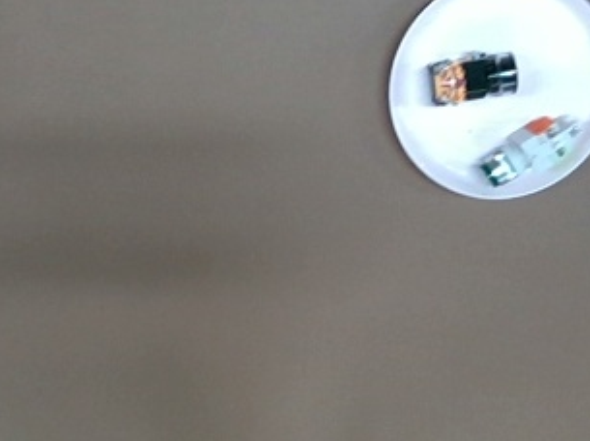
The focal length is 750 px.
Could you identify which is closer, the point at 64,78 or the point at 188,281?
the point at 64,78

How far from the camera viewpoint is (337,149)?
0.65m

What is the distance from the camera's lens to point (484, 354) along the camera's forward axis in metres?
0.70

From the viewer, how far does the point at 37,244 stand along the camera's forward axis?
66.7 cm

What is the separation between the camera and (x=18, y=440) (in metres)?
0.72

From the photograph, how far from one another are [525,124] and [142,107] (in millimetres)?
324

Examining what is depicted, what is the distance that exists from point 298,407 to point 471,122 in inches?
12.09

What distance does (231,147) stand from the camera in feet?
2.12

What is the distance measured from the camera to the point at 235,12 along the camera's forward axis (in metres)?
0.61

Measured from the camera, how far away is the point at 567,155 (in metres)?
0.63

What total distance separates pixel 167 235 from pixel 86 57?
0.554 feet

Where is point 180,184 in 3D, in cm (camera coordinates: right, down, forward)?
(-10.1, -3.2, 65.3)

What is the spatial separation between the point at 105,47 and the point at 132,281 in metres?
0.21

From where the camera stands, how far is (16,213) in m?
0.66

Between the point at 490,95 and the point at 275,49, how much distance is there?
182mm

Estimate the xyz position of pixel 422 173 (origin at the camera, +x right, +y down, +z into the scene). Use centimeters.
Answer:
(10.9, -4.2, 65.3)

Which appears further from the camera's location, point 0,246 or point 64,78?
point 0,246

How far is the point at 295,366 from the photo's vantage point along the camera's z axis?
703 millimetres

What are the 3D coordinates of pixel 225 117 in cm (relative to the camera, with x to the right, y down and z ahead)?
(-6.0, -8.9, 63.7)

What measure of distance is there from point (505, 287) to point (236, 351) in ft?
0.82
